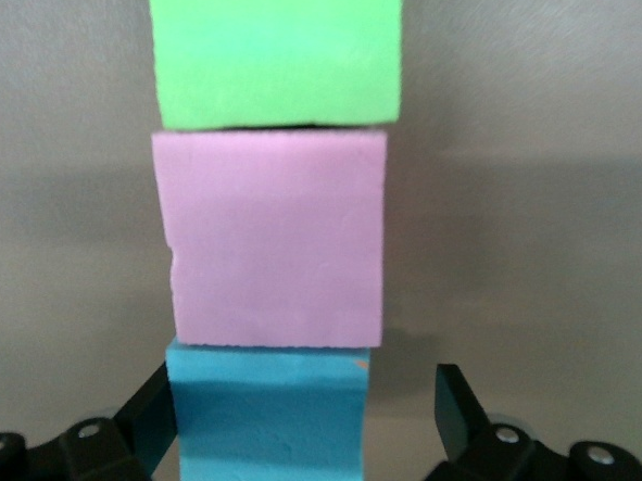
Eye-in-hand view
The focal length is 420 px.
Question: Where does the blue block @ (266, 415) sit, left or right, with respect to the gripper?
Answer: Left

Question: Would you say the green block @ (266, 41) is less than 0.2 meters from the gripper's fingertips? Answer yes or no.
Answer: Yes

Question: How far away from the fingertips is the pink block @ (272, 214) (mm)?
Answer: 84 millimeters

